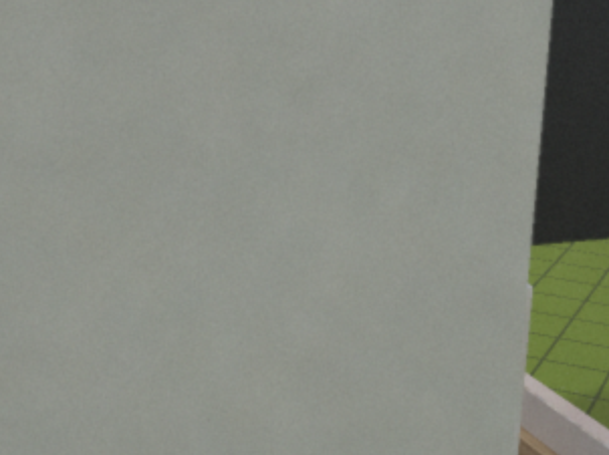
Check the photo: how much farther is the spot at column 601, row 272 than the spot at column 182, row 453 in centimeters? Tell me briefly.
Answer: By about 92.3 centimetres.
What distance separates the spot at column 458, row 399 from the camera in centimeters? Answer in a sentence.
Answer: It's 31.2 centimetres away.
The spot at column 29, row 421 or the spot at column 573, row 391, farther from camera? Tell me briefly.
Answer: The spot at column 573, row 391, by depth.
How far is the spot at column 573, row 391 to the spot at column 458, row 399 in centimeters? Tell me briefly.
Answer: About 61.5 centimetres, straight-line.
